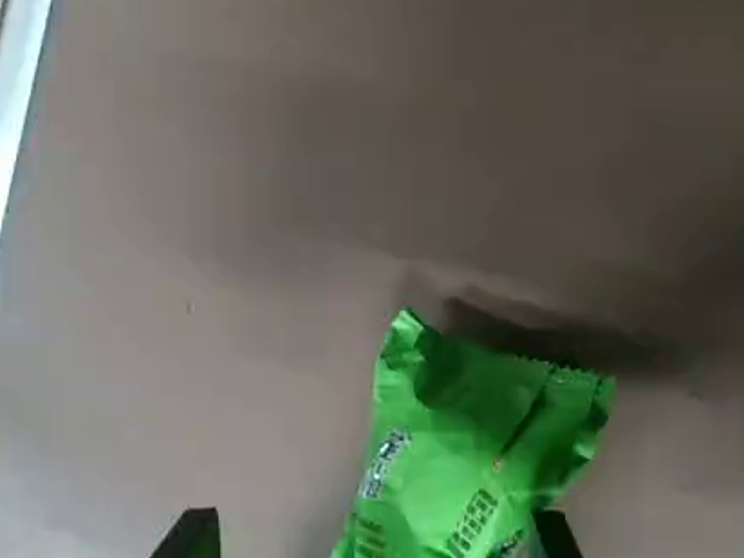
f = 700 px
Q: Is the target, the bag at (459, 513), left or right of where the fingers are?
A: Confirmed: right.
